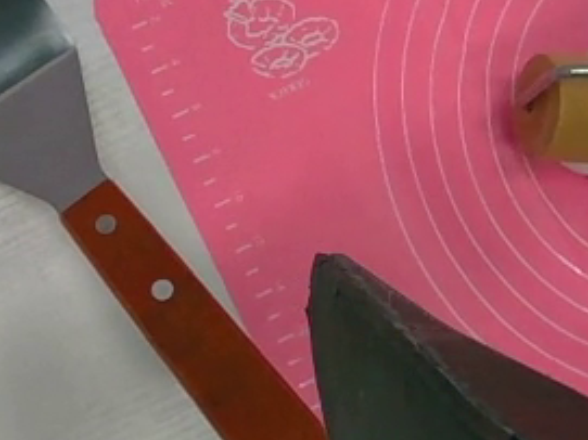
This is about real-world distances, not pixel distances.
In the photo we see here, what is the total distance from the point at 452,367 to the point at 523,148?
0.31 metres

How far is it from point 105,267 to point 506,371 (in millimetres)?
214

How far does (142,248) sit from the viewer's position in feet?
0.99

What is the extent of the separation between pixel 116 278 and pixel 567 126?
0.583 feet

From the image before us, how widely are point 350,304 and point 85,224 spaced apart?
0.20 metres

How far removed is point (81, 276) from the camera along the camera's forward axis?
13.93 inches

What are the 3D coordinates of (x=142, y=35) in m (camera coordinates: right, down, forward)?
(-0.060, -0.073, 0.362)

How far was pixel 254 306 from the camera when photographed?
0.37 meters

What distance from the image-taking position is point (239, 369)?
285mm

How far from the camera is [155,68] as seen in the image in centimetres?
36.4

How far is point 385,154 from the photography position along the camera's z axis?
388 millimetres

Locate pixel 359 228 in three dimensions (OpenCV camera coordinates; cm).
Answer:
(2.4, 0.3, 38.4)

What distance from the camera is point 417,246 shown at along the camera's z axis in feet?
1.28

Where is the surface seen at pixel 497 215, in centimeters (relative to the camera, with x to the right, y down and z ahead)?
(8.0, -0.2, 40.0)

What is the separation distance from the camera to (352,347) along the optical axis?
12.4cm

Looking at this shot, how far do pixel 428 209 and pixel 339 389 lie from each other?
0.869 feet

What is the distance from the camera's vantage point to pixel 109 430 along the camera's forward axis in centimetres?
35.5
